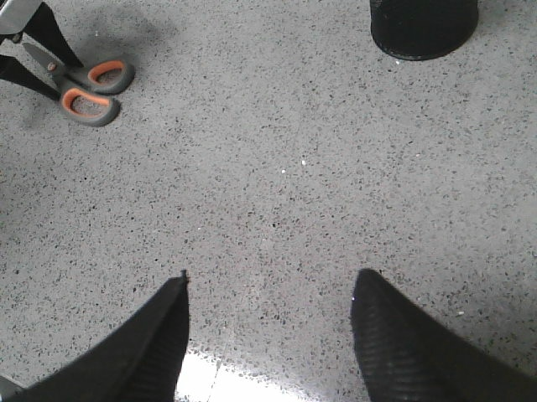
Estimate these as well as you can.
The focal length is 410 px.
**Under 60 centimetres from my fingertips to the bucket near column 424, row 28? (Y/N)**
Y

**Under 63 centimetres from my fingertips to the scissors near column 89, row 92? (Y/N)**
Y

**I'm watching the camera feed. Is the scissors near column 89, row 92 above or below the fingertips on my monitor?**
above

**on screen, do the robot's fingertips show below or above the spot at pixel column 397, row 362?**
above

